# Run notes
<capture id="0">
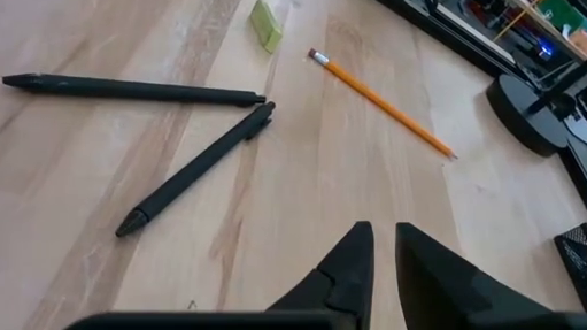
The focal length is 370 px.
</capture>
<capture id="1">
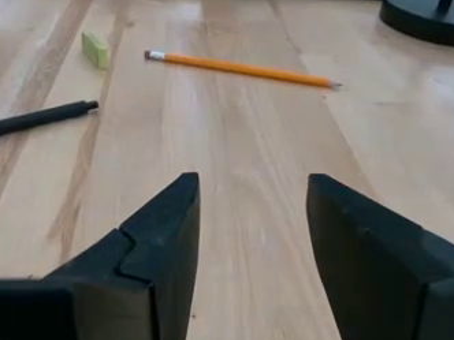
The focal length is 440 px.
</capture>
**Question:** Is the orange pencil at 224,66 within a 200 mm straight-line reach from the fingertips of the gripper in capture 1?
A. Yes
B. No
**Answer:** B

